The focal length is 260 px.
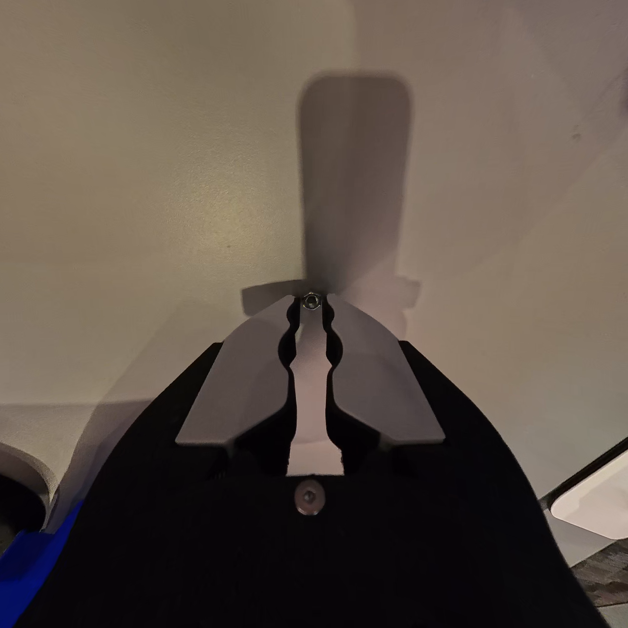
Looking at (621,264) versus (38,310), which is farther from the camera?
(621,264)

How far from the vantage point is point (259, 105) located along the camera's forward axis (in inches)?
4.28

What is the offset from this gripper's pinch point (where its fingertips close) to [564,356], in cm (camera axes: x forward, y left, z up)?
(3.9, -17.6, -3.6)

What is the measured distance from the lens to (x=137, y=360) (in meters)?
0.153

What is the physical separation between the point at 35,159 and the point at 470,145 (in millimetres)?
189

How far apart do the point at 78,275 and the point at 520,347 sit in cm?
26.2

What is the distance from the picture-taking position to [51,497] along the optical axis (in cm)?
19.1

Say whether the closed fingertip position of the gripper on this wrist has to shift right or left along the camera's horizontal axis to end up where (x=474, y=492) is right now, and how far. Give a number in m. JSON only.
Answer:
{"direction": "right", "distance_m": 0.034}

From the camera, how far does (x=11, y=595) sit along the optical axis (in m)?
0.142

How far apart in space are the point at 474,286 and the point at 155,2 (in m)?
0.187

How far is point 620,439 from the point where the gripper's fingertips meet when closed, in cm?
30.8

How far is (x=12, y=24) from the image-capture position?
3.62 inches

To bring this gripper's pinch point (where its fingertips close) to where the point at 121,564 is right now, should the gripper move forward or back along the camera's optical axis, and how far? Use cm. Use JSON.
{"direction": "back", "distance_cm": 10.3}

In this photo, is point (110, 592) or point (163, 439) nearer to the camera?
point (110, 592)

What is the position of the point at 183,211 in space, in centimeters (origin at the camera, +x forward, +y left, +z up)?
(12.3, 6.1, 4.8)

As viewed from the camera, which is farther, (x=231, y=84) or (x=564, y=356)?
(x=564, y=356)

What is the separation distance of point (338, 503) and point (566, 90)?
0.606 ft

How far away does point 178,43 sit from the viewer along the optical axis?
98 millimetres

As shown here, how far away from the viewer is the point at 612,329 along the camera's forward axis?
0.583ft

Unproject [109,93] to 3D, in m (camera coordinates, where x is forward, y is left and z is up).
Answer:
(0.102, 0.079, 0.086)

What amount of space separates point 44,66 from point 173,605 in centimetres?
16.6

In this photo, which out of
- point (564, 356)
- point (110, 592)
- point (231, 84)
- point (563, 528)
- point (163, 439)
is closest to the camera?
point (110, 592)

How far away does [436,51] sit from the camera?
0.350ft

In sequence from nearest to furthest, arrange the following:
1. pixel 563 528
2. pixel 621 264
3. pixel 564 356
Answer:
pixel 621 264
pixel 564 356
pixel 563 528

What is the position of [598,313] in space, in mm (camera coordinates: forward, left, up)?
(171, -184, 0)

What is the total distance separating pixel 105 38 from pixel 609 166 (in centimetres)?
22.9

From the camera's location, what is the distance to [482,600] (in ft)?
0.127
